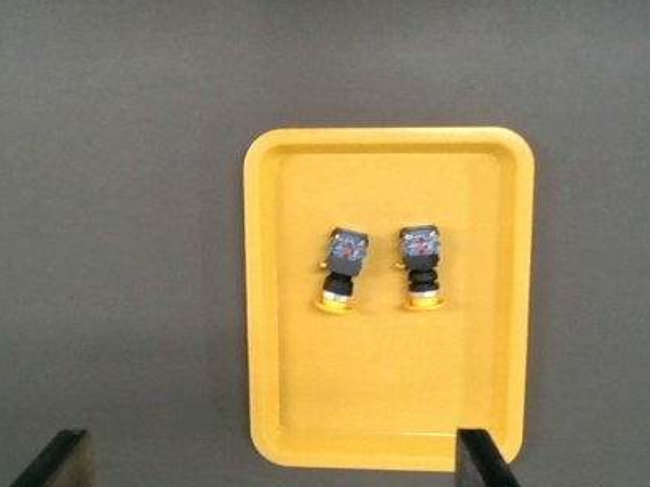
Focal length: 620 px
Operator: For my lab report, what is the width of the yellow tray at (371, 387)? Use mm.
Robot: approximately 265 millimeters
